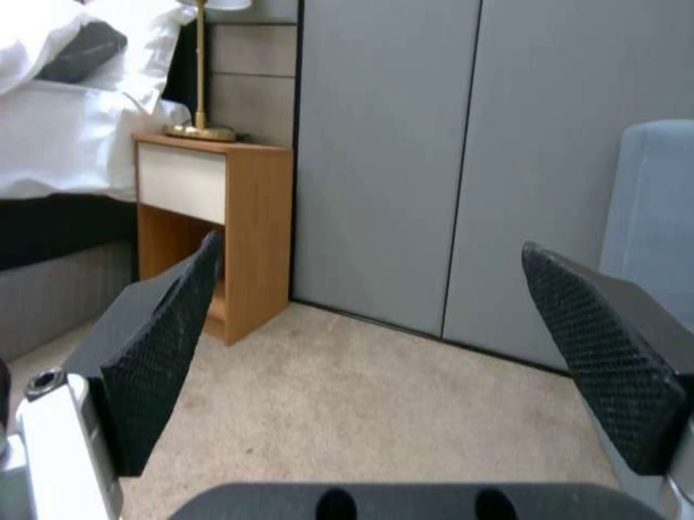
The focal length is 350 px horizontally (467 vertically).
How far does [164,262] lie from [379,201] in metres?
0.755

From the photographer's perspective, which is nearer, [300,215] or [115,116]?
[115,116]

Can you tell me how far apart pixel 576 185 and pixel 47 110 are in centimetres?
138.0

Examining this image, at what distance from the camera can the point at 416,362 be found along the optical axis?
105.2 centimetres

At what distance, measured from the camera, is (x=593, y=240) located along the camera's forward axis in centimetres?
98.4

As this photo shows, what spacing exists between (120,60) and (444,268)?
1127mm

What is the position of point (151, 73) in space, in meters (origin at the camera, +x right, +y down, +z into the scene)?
(-0.636, -0.453, 1.125)

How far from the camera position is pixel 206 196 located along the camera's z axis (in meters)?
0.969

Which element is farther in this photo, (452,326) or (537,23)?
(452,326)

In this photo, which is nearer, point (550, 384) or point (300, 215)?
point (550, 384)

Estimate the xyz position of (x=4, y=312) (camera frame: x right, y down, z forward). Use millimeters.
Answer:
(-820, 94, 829)

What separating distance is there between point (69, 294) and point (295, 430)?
735mm

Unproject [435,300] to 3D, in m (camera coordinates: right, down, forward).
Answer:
(0.291, 0.100, 1.170)

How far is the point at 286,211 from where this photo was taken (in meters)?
1.189

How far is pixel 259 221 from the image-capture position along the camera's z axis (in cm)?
106.6

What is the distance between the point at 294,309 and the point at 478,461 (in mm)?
743

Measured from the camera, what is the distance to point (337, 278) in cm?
127.0

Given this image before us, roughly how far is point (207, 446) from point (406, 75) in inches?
36.16

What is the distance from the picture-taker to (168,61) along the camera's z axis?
1.177 meters

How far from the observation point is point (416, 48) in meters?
1.048

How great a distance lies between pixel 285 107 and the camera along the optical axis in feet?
3.943
